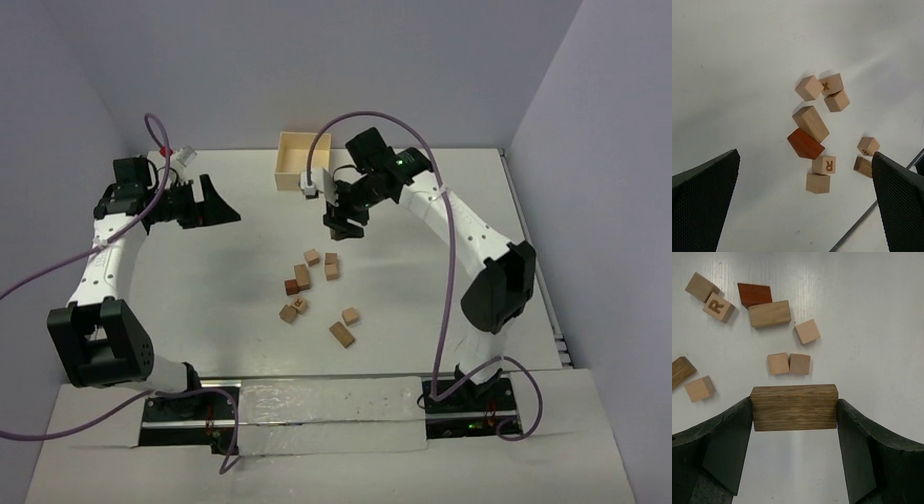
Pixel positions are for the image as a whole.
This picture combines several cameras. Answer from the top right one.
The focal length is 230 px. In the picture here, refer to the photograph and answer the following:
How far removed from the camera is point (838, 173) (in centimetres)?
44.8

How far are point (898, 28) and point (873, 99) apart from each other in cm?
21.6

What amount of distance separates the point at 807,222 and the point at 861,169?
0.15 m

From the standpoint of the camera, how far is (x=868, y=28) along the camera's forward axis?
0.50 m

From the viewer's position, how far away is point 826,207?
1.413 feet

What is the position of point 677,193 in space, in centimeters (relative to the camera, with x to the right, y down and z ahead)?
(-4.4, 2.5, 8.6)

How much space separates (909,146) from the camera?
59.5 cm

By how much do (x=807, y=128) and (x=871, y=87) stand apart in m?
0.22

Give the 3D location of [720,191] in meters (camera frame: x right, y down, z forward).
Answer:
(-0.040, 0.034, 0.124)

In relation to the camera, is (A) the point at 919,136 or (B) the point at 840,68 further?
(A) the point at 919,136

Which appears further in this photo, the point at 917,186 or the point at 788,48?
the point at 788,48

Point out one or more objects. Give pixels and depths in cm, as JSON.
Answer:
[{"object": "rail", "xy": [922, 152], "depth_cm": 62.8}]

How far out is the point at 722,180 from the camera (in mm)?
126

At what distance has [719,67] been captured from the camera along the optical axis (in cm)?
32.4

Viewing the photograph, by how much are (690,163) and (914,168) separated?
546 mm

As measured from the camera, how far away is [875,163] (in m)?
0.14

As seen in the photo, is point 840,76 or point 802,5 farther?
point 840,76

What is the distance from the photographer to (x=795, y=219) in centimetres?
39.2
